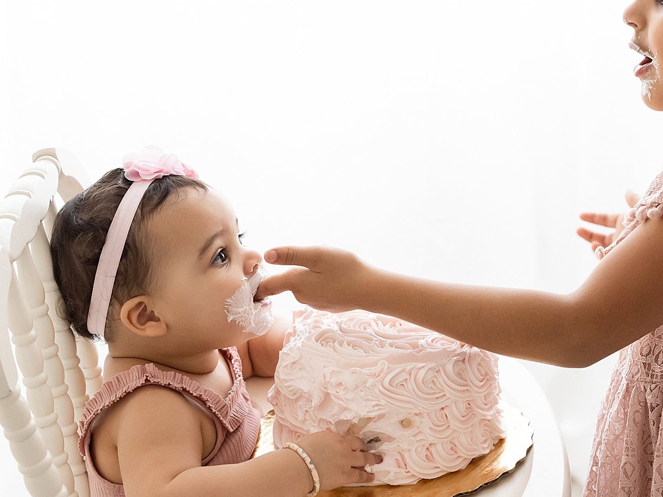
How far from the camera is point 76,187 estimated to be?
119 cm

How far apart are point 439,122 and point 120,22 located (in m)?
0.54

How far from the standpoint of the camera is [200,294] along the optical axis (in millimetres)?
1048

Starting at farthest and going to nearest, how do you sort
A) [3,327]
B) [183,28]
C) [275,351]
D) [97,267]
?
1. [183,28]
2. [275,351]
3. [97,267]
4. [3,327]

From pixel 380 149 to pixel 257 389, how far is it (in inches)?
29.7

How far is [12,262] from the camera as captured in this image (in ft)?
3.15

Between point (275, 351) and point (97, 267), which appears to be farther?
point (275, 351)

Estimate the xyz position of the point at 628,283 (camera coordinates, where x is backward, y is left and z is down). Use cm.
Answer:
(-96, -26, 3)

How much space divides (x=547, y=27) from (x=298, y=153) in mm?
468

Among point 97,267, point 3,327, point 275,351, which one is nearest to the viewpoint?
point 3,327

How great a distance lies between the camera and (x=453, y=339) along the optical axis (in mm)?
1020

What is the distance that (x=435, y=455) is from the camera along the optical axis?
3.28 feet

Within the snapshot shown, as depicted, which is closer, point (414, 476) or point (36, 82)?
point (414, 476)

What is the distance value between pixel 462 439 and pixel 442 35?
0.98 metres

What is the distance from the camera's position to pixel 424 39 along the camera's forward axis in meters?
1.84

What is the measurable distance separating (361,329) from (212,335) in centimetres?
15

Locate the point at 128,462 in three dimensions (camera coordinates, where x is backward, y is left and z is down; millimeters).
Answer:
(-991, 175, 185)

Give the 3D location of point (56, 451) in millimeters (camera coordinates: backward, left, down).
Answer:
(-1030, 245, 182)

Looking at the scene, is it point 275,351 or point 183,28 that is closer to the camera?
point 275,351

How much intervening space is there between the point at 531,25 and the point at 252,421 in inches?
38.8

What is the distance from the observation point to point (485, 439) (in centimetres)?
103

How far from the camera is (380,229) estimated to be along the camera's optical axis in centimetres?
199

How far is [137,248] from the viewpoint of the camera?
1.05 meters
